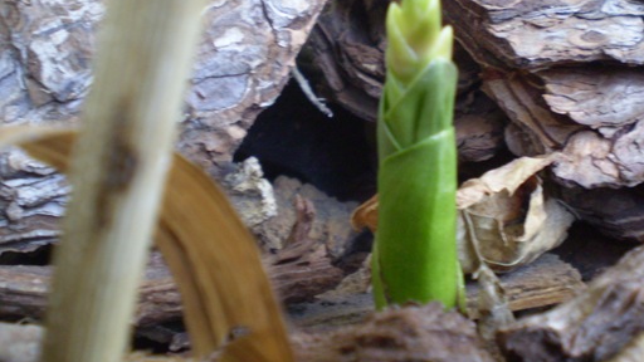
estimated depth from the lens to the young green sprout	0.12 m.
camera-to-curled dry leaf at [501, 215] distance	0.16 m.
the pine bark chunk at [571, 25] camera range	0.17 m.
